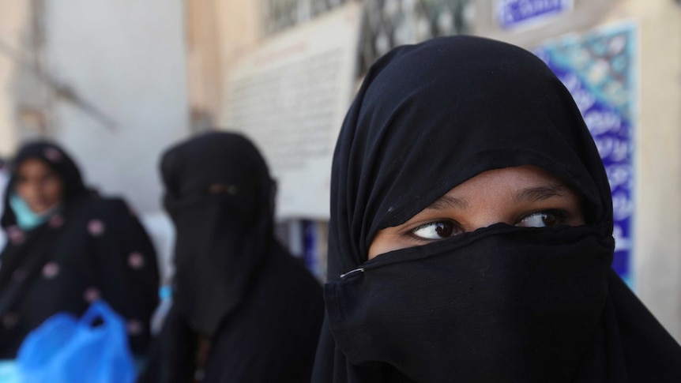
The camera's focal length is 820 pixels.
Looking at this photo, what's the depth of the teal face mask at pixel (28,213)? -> It's roughly 2.05 metres from the lens.
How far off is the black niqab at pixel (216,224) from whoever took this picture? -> Its depth is about 1.43 metres.
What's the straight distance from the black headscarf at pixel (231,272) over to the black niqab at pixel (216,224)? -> Estimated: 0.09 metres.
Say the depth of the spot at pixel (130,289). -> Maybe 1.94 metres.
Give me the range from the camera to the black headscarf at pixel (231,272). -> It's roughly 1.40 metres from the lens.
